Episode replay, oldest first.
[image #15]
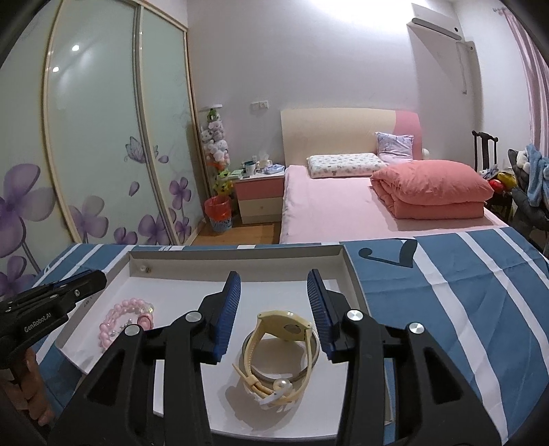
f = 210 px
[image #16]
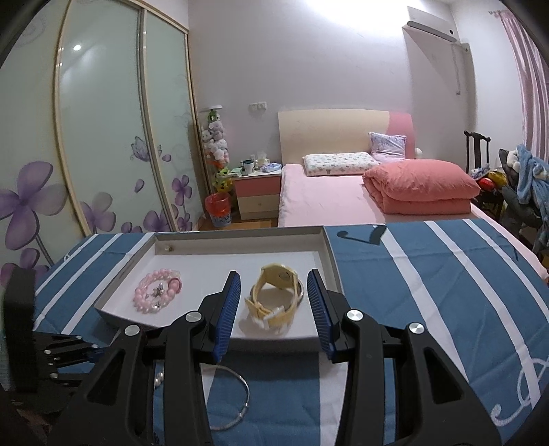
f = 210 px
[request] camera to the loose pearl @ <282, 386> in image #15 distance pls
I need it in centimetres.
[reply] I'd estimate 11.3 centimetres.
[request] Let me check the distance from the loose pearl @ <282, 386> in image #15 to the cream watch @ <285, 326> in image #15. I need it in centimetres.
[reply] I get 5.3 centimetres.
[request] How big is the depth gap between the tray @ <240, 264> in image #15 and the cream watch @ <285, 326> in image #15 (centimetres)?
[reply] About 10.8 centimetres.
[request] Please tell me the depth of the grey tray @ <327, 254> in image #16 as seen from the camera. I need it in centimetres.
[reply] Its depth is about 29.9 centimetres.
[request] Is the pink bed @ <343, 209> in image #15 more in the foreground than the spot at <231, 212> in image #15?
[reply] Yes.
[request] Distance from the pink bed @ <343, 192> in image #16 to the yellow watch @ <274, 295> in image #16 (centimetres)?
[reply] About 122.8 centimetres apart.
